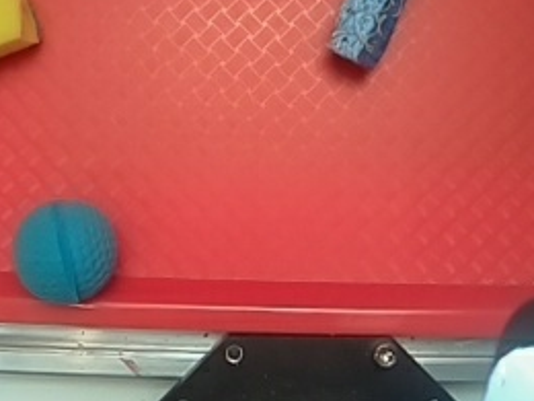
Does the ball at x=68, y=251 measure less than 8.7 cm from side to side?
Yes
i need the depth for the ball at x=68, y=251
25.3 cm
